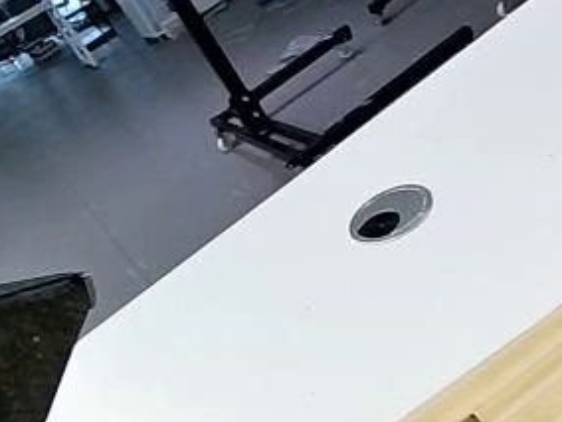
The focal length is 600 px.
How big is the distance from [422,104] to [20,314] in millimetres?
439

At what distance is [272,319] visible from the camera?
36.5 centimetres

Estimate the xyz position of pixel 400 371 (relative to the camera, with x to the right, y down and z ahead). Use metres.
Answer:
(0.057, 0.077, 0.278)

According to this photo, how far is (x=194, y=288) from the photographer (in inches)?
17.31

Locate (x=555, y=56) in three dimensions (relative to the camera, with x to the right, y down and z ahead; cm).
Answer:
(20.8, -11.9, 43.6)

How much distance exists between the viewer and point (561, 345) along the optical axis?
20.7 centimetres

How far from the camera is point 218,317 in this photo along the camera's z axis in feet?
1.300

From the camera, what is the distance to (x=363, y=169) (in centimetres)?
45.0

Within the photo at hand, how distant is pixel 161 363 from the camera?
0.389 meters

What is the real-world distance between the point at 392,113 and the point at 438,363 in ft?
0.904

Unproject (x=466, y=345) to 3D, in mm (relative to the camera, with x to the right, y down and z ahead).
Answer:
(86, 63, 269)

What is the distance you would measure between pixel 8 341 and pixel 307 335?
10.36 inches

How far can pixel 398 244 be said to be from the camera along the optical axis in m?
0.356

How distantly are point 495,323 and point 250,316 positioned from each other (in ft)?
0.535

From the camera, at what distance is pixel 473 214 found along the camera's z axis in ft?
1.119

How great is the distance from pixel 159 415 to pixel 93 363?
0.316 ft

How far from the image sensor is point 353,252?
0.377m

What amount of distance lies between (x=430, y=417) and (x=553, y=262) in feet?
0.366
